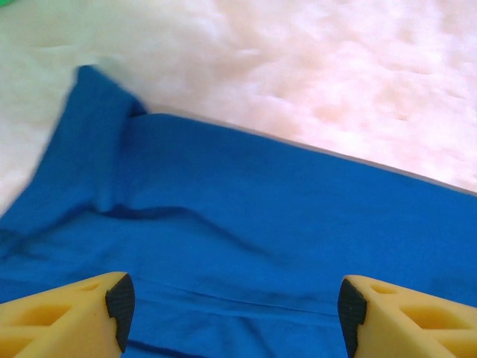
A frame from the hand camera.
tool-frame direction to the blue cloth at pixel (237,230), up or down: Down.
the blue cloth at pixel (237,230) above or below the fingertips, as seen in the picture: Above.
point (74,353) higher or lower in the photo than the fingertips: Lower.
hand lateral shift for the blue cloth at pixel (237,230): Right: 0.1 cm.
